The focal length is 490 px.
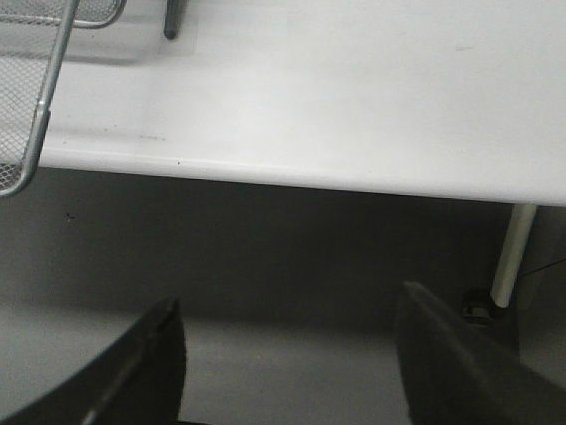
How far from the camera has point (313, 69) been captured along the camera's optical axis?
15.72 inches

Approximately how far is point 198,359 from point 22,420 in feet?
3.35

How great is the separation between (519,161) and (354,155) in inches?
4.92

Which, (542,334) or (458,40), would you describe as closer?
(458,40)

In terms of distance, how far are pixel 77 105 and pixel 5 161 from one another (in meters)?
0.07

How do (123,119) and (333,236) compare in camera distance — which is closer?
(123,119)

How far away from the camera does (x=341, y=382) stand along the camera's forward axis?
1.02 m

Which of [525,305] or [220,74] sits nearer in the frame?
[220,74]

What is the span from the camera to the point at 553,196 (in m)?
0.37

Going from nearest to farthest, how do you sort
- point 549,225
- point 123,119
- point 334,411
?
1. point 123,119
2. point 549,225
3. point 334,411

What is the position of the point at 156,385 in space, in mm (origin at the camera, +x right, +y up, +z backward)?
(-23, -32, -92)

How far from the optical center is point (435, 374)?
0.09 m

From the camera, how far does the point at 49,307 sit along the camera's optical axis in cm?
107.4

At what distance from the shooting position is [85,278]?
1090mm

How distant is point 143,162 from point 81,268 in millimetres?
810

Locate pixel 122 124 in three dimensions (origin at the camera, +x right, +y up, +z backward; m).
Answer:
(-0.125, 0.069, -0.384)

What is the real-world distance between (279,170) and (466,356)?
30.0 cm

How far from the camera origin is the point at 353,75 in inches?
15.66

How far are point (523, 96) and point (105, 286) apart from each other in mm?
936

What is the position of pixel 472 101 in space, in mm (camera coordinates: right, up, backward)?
(151, 88, -390)

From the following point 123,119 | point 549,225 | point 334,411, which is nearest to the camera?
point 123,119

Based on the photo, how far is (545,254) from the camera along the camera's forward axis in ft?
2.77

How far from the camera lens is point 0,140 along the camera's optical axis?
0.38m
